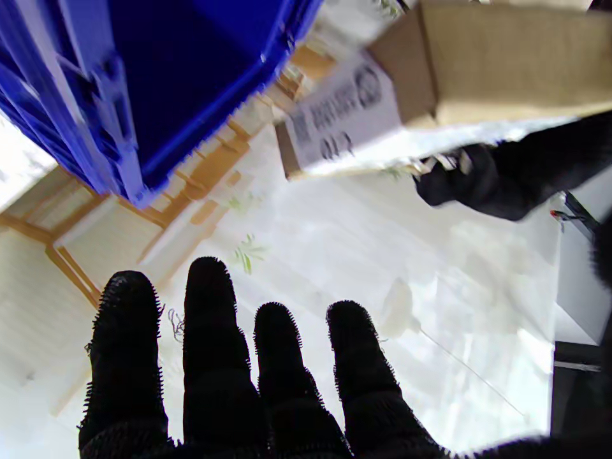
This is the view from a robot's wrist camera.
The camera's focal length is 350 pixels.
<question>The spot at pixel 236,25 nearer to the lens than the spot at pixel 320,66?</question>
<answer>Yes.</answer>
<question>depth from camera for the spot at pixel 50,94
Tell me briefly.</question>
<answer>Estimated at 5.1 inches.</answer>
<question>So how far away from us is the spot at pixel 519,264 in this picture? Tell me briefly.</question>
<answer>The spot at pixel 519,264 sits about 36.0 inches away.</answer>
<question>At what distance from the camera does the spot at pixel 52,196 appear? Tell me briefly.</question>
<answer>23.2 inches.</answer>
